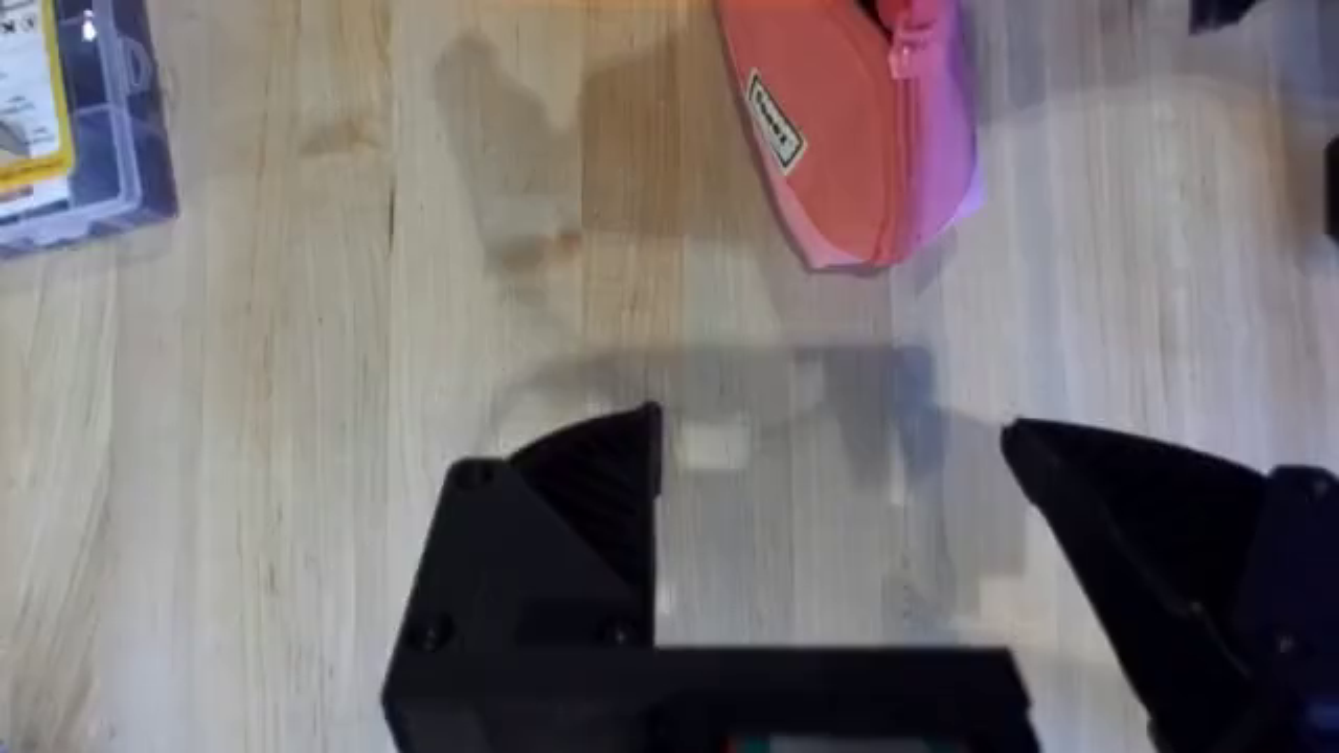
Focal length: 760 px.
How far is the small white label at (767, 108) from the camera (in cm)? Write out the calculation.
Actual span ≈ 3.8 cm
Endpoints: (749, 76), (797, 162)
Span in pixels = √((797 − 749)² + (162 − 76)²) = 98 px
Distance = focal length × actual span ÷ span in pixels = 760 × 3.8 ÷ 98 = 29.5 cm
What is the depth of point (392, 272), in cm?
35.6
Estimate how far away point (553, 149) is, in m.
0.35
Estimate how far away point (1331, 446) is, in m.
0.31
